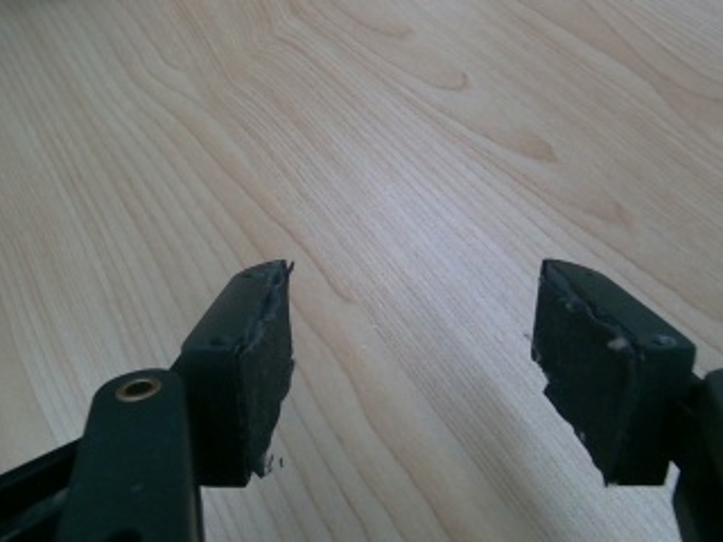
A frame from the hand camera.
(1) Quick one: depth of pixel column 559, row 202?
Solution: Pixel column 559, row 202 appears at a camera distance of 17.5 centimetres.
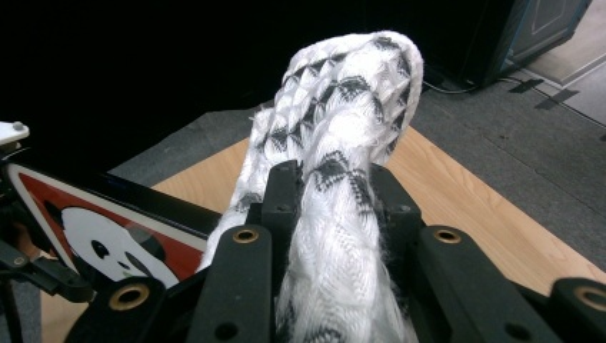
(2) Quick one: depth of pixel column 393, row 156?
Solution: Pixel column 393, row 156 appears at a camera distance of 48.5 centimetres.
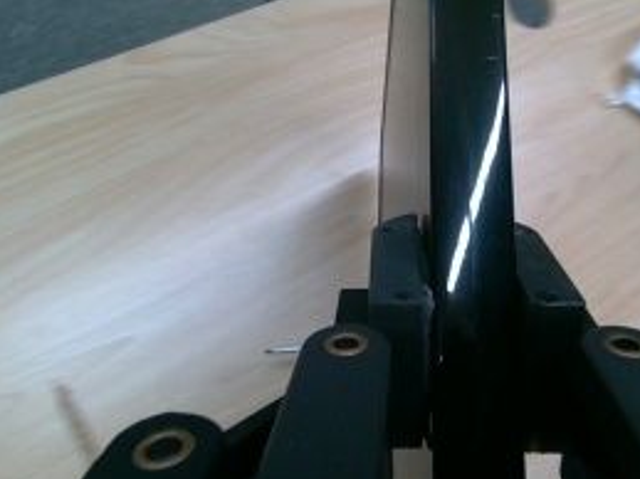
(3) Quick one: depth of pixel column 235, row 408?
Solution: Pixel column 235, row 408 appears at a camera distance of 37.3 centimetres.
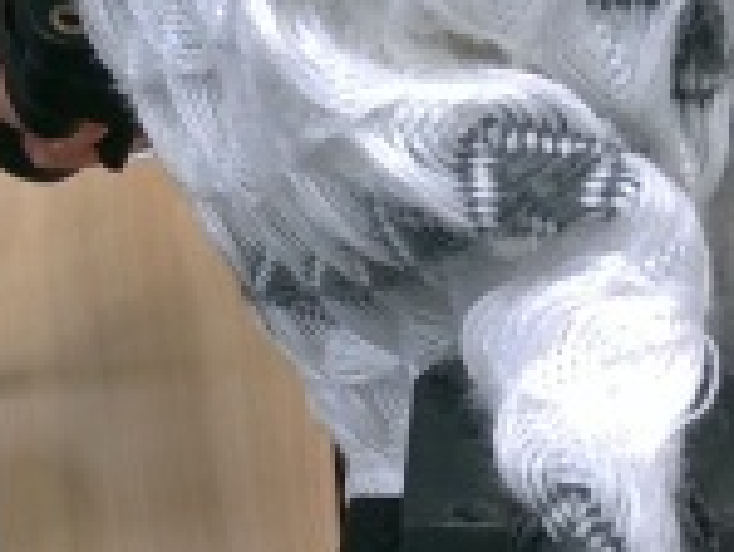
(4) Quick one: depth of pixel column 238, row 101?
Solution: Pixel column 238, row 101 appears at a camera distance of 9.0 centimetres.
